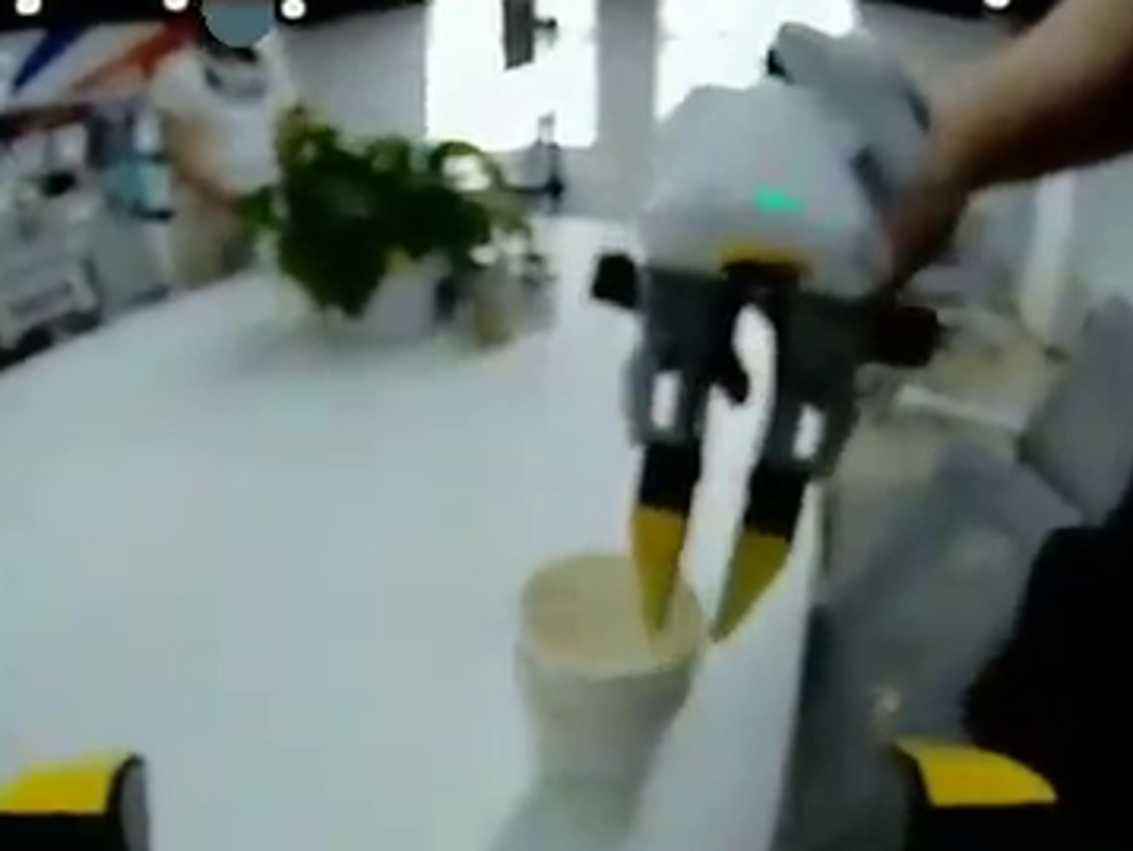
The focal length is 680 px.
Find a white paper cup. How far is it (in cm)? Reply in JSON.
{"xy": [602, 678], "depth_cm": 23.0}
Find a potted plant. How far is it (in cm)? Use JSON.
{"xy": [371, 219], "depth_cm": 76.2}
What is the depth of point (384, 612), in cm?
42.6
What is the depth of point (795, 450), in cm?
22.6
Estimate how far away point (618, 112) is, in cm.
490.1
